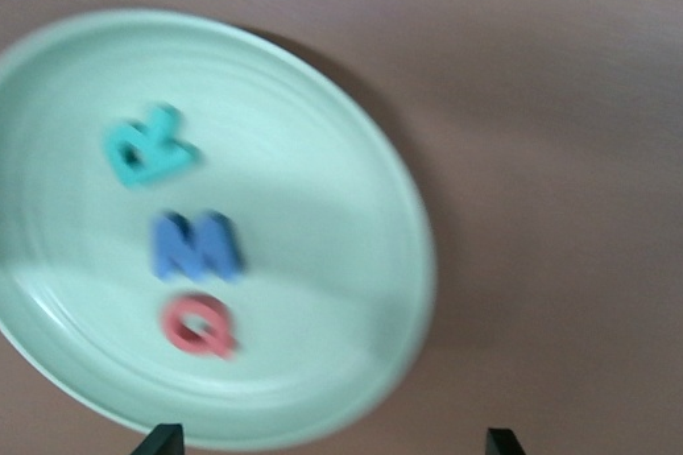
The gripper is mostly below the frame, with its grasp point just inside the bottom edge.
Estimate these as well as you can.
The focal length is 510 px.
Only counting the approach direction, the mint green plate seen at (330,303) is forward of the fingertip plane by 0.079 m.
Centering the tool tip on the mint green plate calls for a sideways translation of 0.008 m left.
